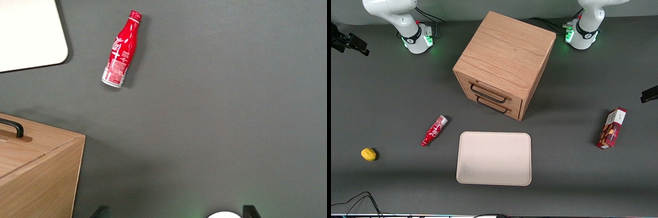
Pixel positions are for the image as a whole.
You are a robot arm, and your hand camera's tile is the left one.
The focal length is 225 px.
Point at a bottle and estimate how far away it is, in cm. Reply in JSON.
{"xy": [121, 49], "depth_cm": 52.8}
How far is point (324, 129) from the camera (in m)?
0.649
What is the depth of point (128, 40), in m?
0.527
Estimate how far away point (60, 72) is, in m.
0.594
